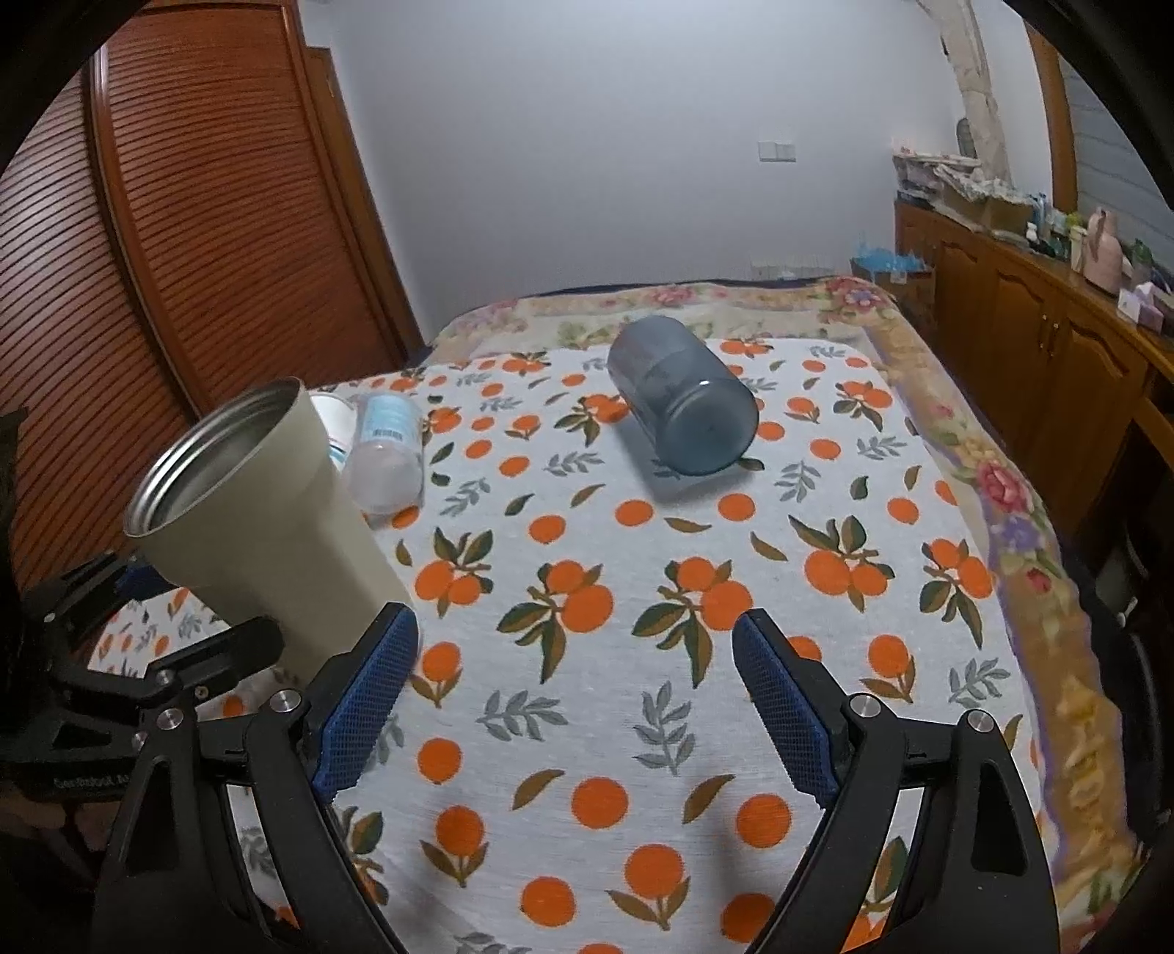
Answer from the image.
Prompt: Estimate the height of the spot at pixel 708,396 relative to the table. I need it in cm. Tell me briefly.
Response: The spot at pixel 708,396 is 5.4 cm above the table.

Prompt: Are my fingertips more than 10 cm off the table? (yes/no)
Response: no

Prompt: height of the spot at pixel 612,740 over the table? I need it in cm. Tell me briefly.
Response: Measured up from the table, the spot at pixel 612,740 is at 0.0 cm.

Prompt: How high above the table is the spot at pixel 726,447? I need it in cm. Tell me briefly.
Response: Measured up from the table, the spot at pixel 726,447 is at 1.8 cm.

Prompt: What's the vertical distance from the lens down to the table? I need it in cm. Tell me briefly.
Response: The lens's height over the table is 17.9 cm.

